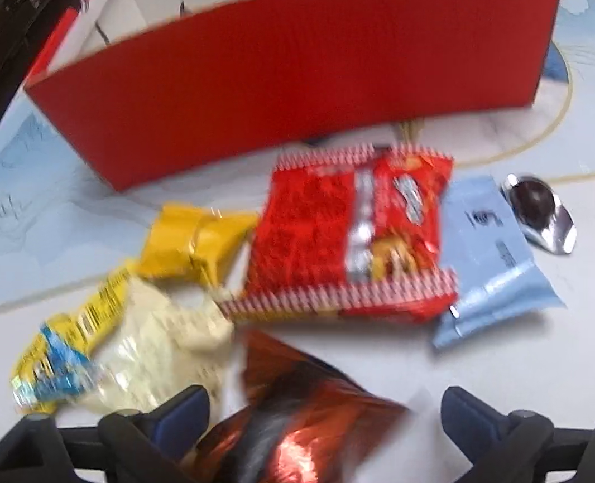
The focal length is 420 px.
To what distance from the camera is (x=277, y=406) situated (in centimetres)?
12.4

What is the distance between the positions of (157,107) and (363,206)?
0.121m

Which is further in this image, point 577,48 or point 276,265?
point 577,48

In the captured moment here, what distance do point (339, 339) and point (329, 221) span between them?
0.055 metres

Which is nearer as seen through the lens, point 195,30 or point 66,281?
point 195,30

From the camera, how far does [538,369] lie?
0.527 ft

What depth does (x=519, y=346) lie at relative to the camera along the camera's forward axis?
168 millimetres

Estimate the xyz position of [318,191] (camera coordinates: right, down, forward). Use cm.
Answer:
(1.0, -2.4, 19.7)

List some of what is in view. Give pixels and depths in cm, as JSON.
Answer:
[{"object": "red box", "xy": [292, 77], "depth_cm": 20.2}, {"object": "foil-wrapped chocolate", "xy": [537, 209], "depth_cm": 18.7}, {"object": "light-blue packet", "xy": [493, 265], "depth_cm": 16.5}, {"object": "red packet", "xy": [348, 238], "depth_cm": 17.1}, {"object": "copper foil packet", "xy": [302, 427], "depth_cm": 11.9}, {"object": "flat yellow-blue pack", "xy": [56, 354], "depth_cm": 20.8}]

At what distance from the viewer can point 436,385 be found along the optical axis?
16.9cm

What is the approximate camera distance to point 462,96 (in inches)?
8.78

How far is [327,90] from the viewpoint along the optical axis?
0.700 ft

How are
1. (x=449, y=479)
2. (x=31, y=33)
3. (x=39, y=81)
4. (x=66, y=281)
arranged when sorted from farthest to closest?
(x=31, y=33)
(x=66, y=281)
(x=39, y=81)
(x=449, y=479)

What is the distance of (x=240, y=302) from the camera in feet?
0.577

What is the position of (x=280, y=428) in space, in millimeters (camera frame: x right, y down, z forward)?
(-6, 57, 119)

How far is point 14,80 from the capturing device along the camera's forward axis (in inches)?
82.68

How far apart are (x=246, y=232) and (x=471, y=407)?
0.150 m

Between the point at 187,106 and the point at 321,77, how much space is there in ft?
0.235
